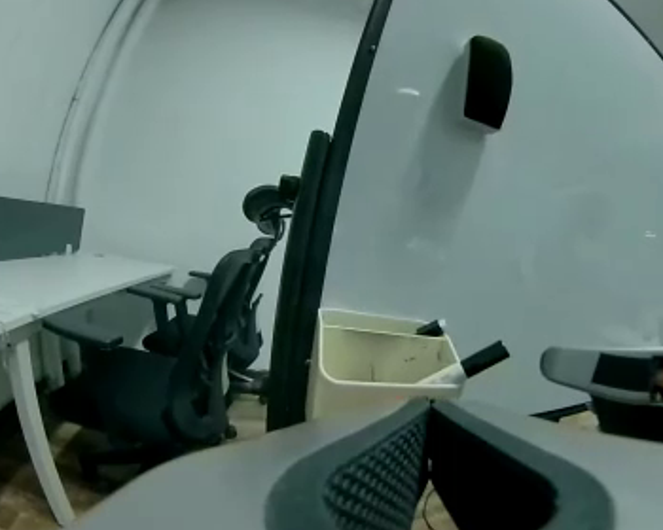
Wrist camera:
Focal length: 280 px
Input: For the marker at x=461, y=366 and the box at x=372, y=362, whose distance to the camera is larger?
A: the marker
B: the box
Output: B
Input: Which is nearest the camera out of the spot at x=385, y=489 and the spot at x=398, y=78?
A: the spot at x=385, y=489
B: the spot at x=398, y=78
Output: A
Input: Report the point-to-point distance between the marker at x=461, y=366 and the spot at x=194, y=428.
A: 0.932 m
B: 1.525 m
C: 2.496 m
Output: A
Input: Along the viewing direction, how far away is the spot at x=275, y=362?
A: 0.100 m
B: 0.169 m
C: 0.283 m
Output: C
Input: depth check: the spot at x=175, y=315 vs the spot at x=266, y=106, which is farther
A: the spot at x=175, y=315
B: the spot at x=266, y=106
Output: B
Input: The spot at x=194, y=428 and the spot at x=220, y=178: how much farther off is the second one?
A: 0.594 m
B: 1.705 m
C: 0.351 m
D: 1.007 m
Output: D
